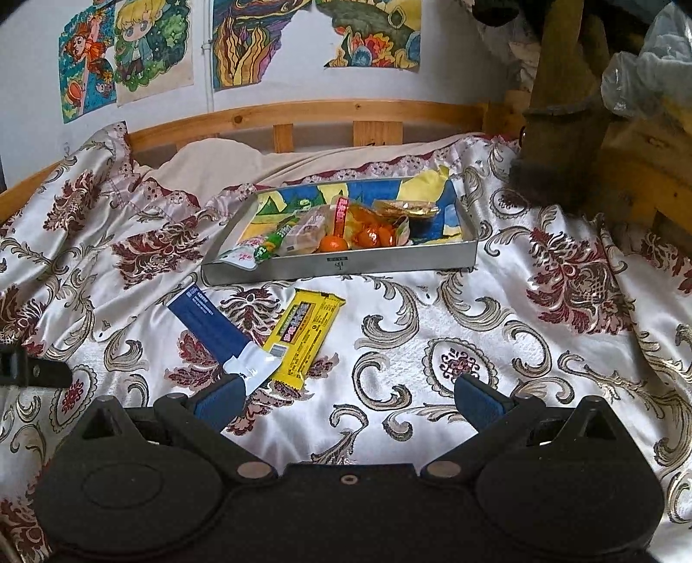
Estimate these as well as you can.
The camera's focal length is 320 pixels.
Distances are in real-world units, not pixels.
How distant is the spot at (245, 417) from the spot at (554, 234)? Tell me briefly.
About 41.9cm.
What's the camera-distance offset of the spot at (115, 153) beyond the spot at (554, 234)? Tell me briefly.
Looks like 16.1cm.
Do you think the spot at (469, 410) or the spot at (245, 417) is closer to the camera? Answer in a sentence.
I'd say the spot at (469, 410).
